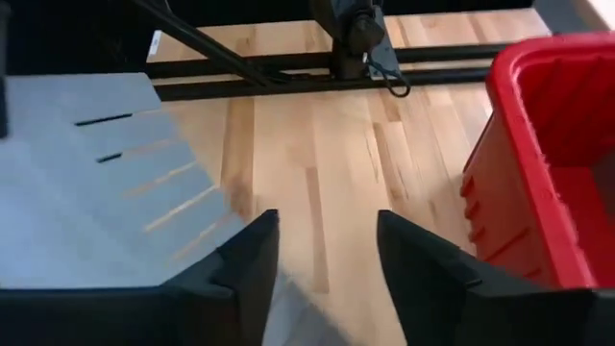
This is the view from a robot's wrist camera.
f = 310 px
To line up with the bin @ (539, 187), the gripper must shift right.
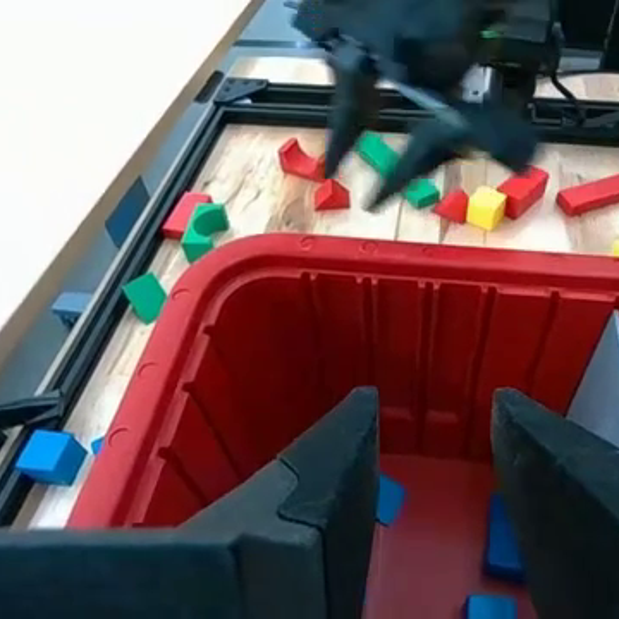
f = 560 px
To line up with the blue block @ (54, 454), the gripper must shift left.
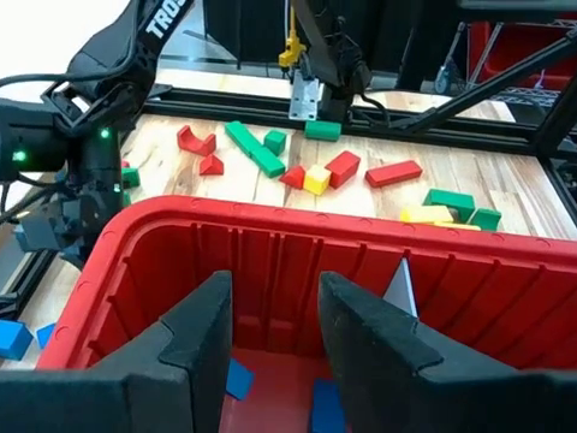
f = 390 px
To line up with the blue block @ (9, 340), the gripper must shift left.
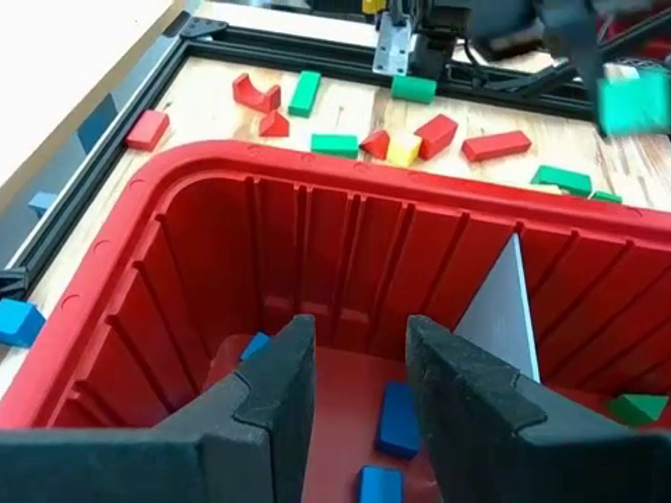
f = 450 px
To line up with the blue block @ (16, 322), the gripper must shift left.
